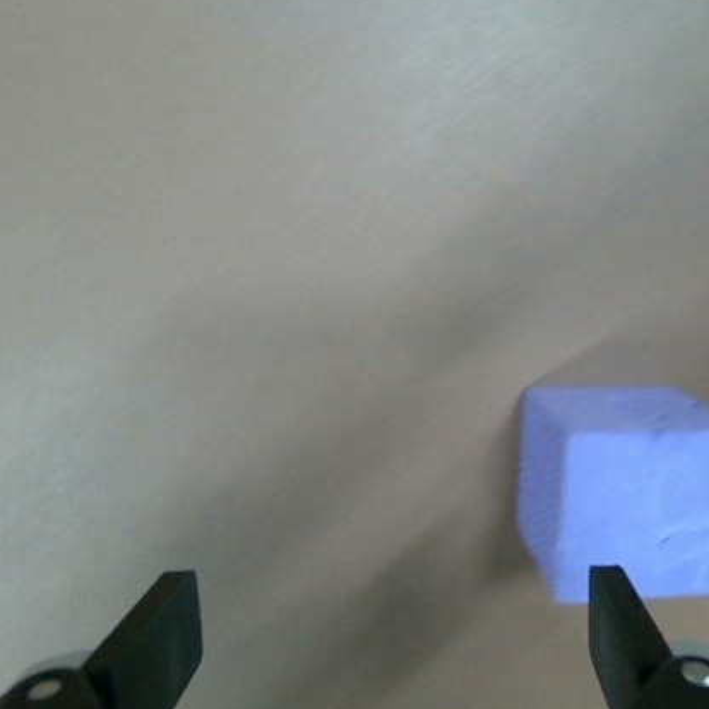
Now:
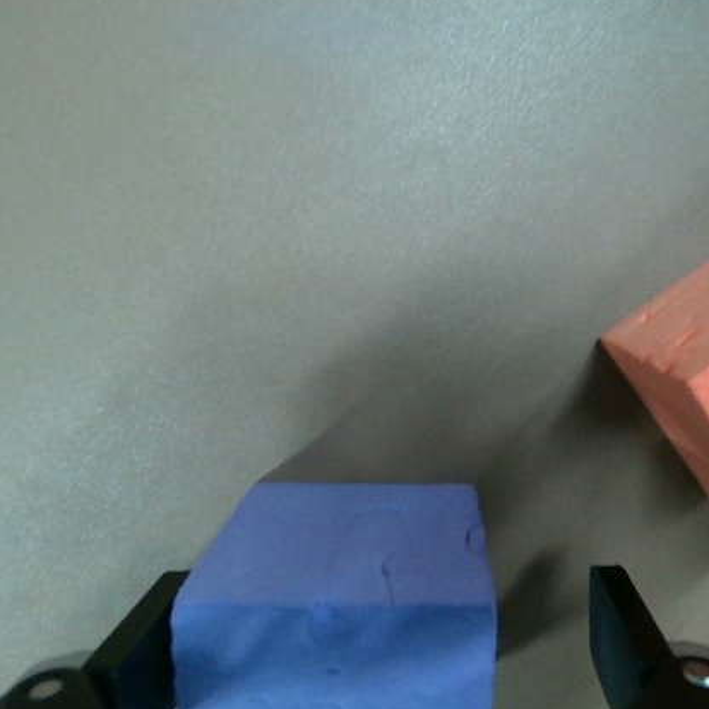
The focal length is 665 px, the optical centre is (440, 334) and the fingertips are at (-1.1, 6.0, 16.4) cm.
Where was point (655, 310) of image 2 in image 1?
out of view
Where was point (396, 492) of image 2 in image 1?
[626, 390]
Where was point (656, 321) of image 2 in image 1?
out of view
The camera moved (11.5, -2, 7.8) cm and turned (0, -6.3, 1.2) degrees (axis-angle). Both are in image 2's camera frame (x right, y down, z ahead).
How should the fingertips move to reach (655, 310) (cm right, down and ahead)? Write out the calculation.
Match in image 1: out of view, so can't triangulate
Estimated depth ≈ 16.0 cm
Right of the camera = (x - centre x) * depth / focal length = (655 - 440) * 16.0 / 665 = 5.2 cm
Down from the camera = (y - centre y) * depth / focal length = (310 - 334) * 16.0 / 665 = -0.6 cm
Offset = (right, down, depth) - fingertips = (5.2, -0.6, 16.0) - (-1.1, 6.0, 16.4) = (6.3, -6.6, -0.4) cm
Is that point where the fingertips would close? no
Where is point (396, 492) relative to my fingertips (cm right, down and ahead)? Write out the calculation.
Match in image 1: (626, 390)
Lens distortion: small
Corrected for the turn = (626, 390) rotated by (0, 6.3, -1.2) degrees = (709, 387)
Shift in x = 709 - 396 = 313 px
Pixels from centre = 709 - 440 = 269 px
Depth = (focal length * move right - pixels from centre * move ahead) / shift = (665 * 11.5 - 269 * 7.8) / 313 = (7647.5 - 2098.2) / 313 = 5549.3 / 313 = 17.7 cm
Right of the camera = (x - centre x) * depth / focal length = (396 - 440) * 17.7 / 665 = -1.2 cm
Down from the camera = (y - centre y) * depth / focal length = (492 - 334) * 17.7 / 665 = 4.2 cm
Offset = (right, down, depth) - fingertips = (-1.2, 4.2, 17.7) - (-1.1, 6.0, 16.4) = (-0.1, -1.8, 1.3) cm
Is that point where the fingertips would close? no
